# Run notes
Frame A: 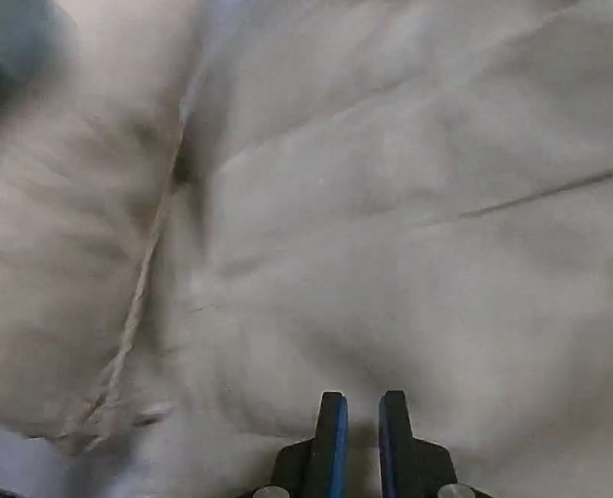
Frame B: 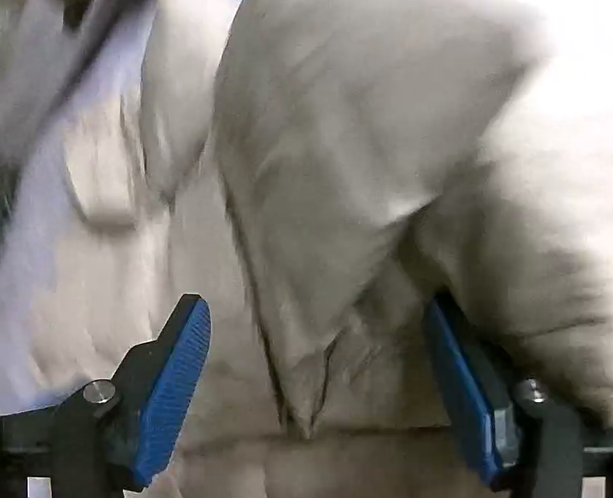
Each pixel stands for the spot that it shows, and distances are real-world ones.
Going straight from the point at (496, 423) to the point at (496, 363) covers 1.9 cm.
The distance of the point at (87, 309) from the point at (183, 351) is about 22.7 cm.
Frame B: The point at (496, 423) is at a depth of 7.0 cm.
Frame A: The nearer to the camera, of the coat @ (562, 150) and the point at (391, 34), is the coat @ (562, 150).
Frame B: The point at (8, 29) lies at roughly 130.5 cm from the camera.
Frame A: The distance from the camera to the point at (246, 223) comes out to 17.3 cm.
